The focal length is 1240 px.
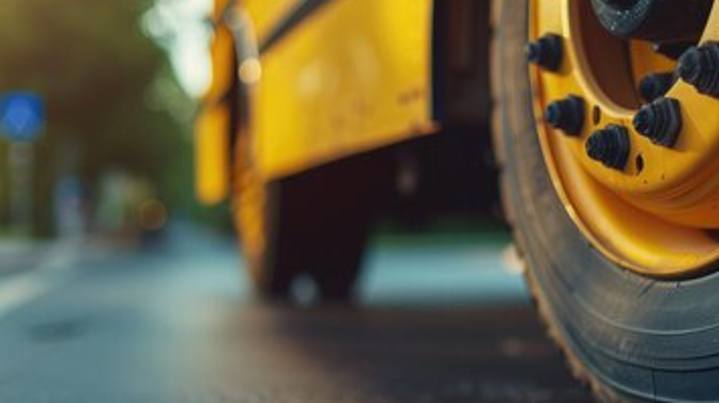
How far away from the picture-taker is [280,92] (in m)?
3.98

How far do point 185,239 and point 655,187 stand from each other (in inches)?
1141

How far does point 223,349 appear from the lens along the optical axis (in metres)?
3.78

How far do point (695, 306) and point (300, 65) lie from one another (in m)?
2.14

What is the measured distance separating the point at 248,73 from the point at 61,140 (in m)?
22.4

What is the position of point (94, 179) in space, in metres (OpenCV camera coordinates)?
(-6.38, -0.53, 30.40)

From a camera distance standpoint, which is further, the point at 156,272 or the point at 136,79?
the point at 136,79

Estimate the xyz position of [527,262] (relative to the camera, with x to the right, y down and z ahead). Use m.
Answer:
(0.29, 0.11, 2.15)

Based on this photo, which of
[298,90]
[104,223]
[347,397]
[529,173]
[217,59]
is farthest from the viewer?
[104,223]

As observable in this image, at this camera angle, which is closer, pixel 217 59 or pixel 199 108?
pixel 217 59

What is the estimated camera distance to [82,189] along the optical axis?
27.1 metres

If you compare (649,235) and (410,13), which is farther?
(410,13)

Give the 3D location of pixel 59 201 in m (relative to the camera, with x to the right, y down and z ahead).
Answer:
(-5.91, 0.01, 24.94)

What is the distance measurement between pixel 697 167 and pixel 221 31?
469 centimetres

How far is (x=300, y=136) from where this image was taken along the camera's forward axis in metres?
3.61

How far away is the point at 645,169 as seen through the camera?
1.72 metres

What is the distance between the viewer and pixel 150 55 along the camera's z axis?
26.7m

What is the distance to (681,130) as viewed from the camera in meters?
1.64

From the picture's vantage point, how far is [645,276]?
5.76ft

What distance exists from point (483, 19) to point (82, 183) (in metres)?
27.4

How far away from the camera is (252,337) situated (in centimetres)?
419

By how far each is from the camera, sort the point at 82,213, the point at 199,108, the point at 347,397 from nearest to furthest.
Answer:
1. the point at 347,397
2. the point at 199,108
3. the point at 82,213

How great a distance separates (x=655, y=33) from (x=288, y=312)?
12.2ft
